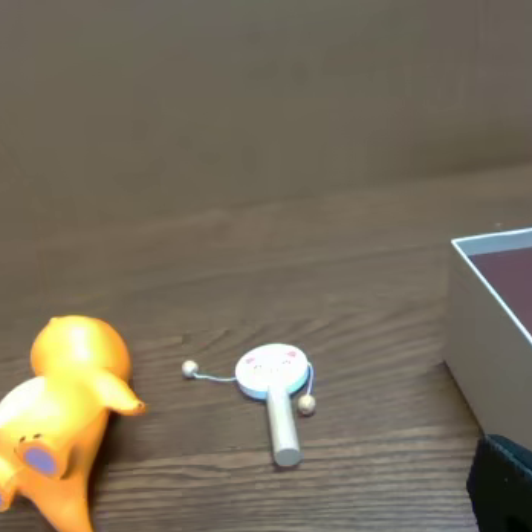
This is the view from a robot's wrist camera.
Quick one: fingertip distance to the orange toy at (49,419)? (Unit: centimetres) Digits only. 18.1
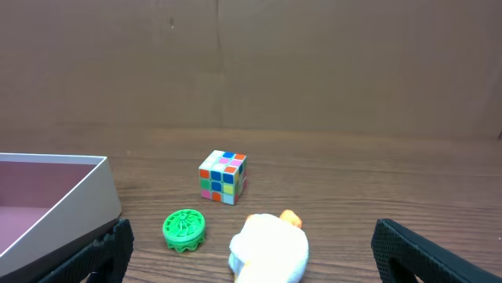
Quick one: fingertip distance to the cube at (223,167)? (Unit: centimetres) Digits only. 28.1
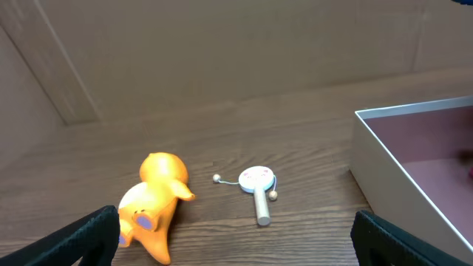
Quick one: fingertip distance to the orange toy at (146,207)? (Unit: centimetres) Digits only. 17.8
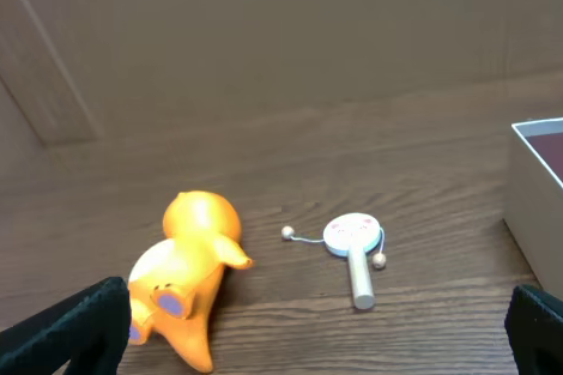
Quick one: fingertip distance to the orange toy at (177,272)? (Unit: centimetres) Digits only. 18.1
